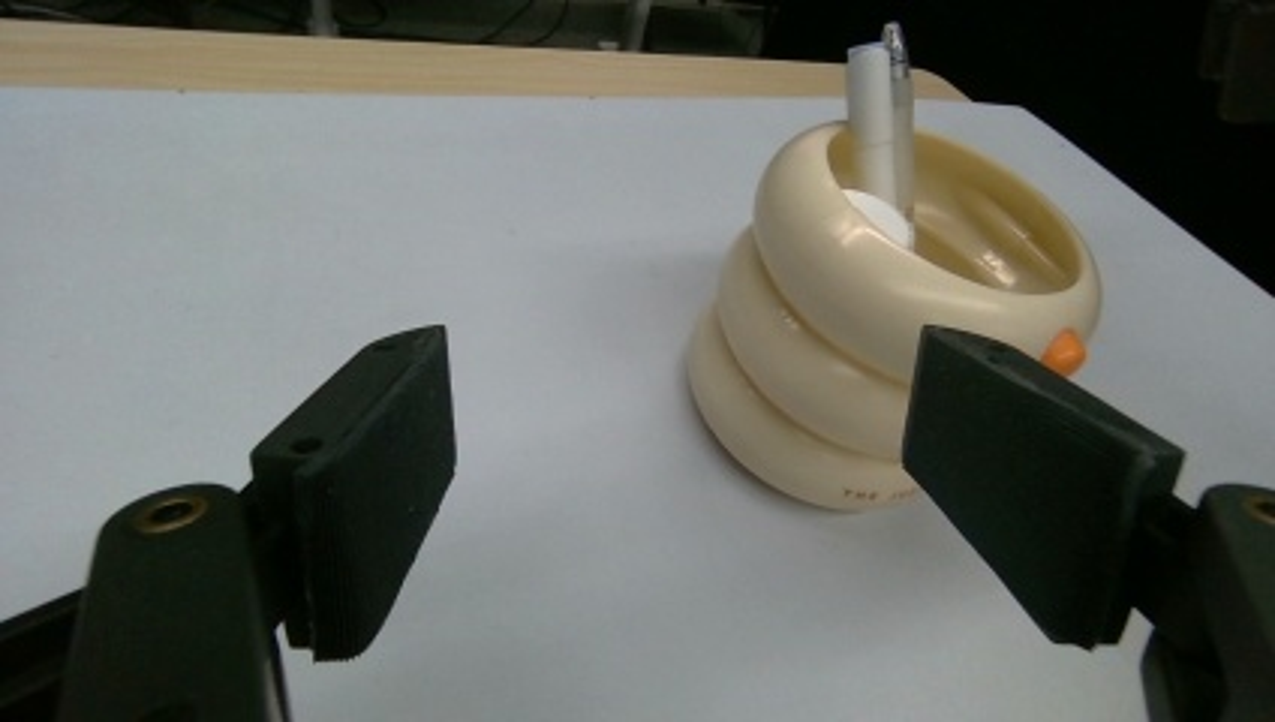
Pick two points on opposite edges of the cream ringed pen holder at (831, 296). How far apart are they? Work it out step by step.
Physical span ≈ 12.7 cm
Edge pixels: (815, 503), (974, 152)
Apparent span = √((974 - 815)² + (503 - 152)²) = 385 px
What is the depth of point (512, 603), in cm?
18.1
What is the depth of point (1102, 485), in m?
0.073
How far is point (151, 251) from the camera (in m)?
0.227
